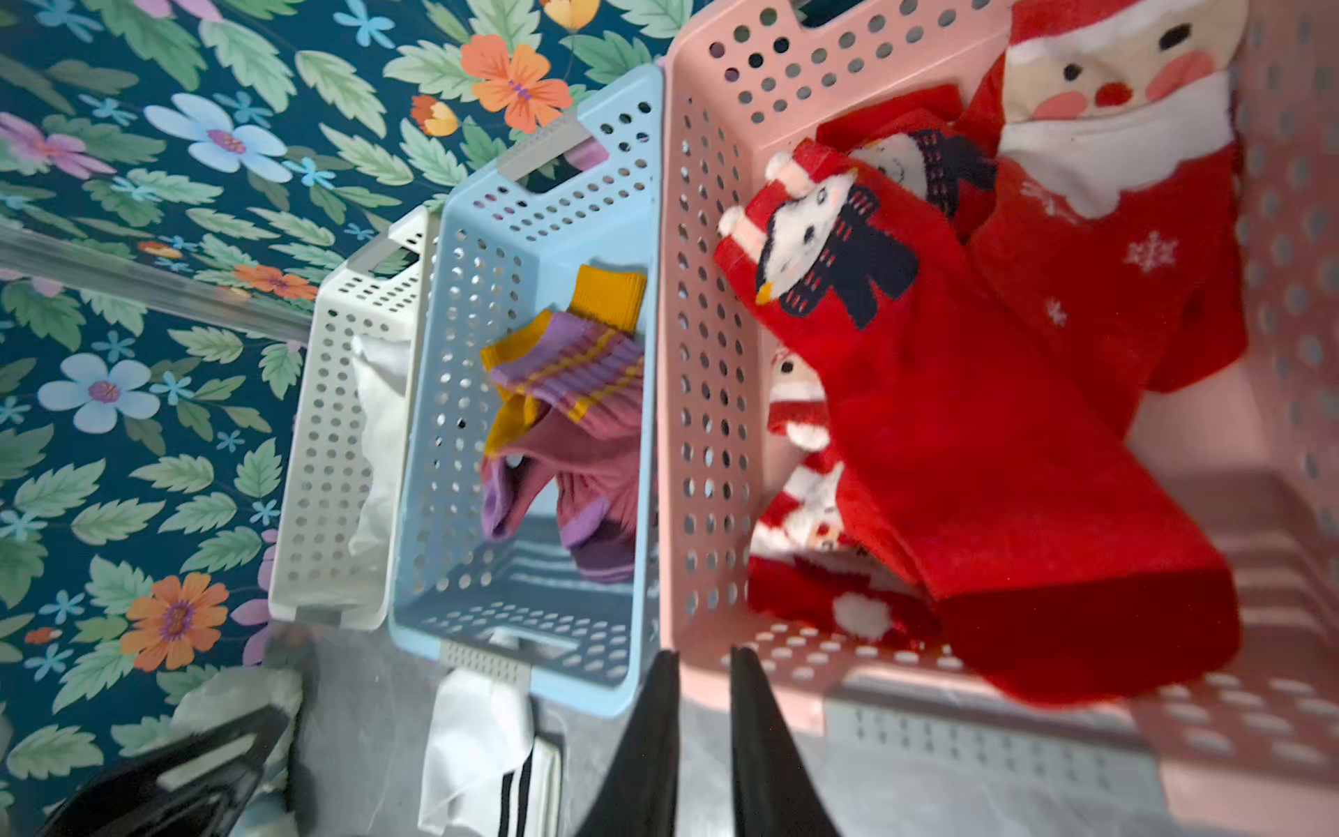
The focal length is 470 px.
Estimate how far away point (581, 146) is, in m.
0.305
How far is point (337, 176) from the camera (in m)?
0.436
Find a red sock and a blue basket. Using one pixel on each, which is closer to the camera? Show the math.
Red sock: at (1043, 533), depth ≈ 15.4 cm
Blue basket: at (518, 239), depth ≈ 39.0 cm
Depths: 15.4 < 39.0
Answer: red sock
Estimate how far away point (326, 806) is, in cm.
45.1
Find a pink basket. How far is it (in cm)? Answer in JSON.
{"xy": [1220, 751], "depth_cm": 10.6}
